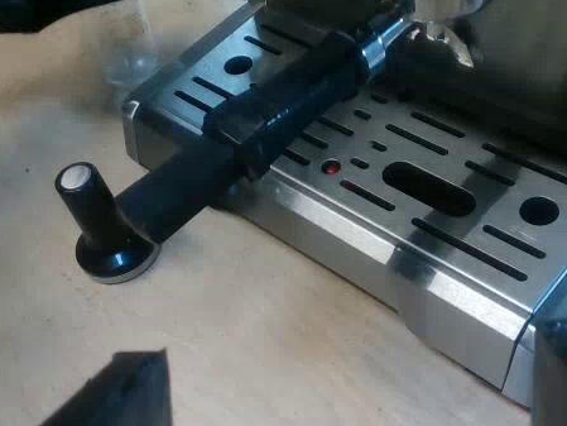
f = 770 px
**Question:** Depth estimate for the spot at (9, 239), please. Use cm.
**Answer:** around 52.1cm

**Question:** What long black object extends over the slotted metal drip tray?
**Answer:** A black portafilter handle

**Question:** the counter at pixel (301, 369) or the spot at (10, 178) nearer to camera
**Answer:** the counter at pixel (301, 369)

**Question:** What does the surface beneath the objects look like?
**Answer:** It is a light tan, wood-like surface.

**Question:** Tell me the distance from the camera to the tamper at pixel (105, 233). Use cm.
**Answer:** around 46.4cm

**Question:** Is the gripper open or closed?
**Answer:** The gripper is open, with its fingers spread apart.

